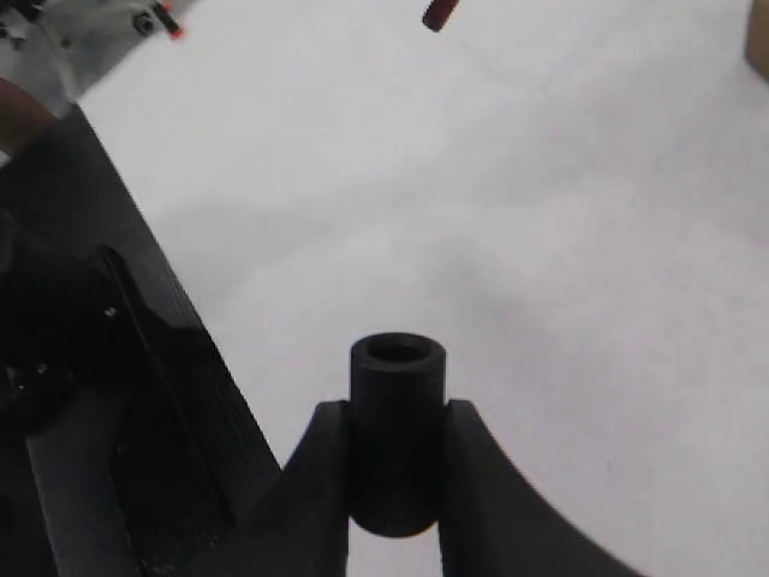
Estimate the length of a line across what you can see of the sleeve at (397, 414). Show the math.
True size ≈ 3.8 cm
Endpoints: (397, 332), (397, 537)
Apparent size = 537 - 332 = 205 px
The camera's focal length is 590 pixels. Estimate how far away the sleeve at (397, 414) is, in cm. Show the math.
Distance from the camera = focal length · true size / apparent size = 590 · 3.8 / 205 = 10.9 cm
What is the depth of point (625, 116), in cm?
41.5
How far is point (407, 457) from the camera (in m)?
0.103
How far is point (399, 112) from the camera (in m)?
0.488
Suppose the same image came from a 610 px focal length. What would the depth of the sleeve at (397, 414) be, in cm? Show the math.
Distance from the camera = focal length · true size / apparent size = 610 · 3.8 / 205 = 11.3 cm
